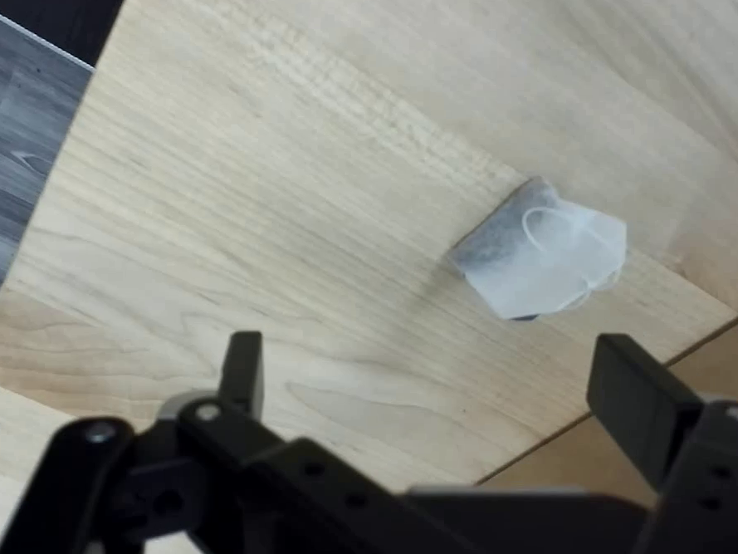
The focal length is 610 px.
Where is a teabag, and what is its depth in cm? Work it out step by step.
Position in the image: (541, 255)
Opposite edges: (489, 305), (593, 210)
Apparent size = sqrt((593 - 489)^2 + (305 - 210)^2) = 141 px
True size ≈ 4.1 cm
Depth = focal length * true size / apparent size = 610 * 4.1 / 141 = 17.7 cm
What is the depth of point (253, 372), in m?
0.133
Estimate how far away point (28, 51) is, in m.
0.987
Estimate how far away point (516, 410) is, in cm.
25.7
